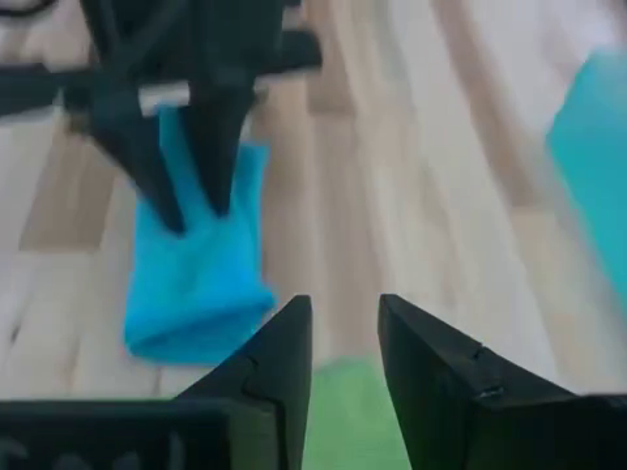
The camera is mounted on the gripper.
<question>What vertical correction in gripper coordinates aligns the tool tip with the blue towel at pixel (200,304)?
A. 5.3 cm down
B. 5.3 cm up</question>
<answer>A</answer>
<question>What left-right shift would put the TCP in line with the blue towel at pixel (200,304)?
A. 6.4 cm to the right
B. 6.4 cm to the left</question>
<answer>B</answer>
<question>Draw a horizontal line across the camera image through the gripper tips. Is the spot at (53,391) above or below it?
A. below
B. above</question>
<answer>A</answer>
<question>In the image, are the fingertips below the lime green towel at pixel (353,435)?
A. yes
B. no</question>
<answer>B</answer>
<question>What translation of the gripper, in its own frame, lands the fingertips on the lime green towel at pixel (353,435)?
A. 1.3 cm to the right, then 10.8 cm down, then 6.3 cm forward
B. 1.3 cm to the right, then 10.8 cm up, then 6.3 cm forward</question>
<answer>A</answer>
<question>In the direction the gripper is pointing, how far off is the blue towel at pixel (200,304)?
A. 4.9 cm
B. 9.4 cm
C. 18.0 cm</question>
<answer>B</answer>
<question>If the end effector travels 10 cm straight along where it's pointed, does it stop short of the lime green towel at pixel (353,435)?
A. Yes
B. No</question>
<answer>B</answer>
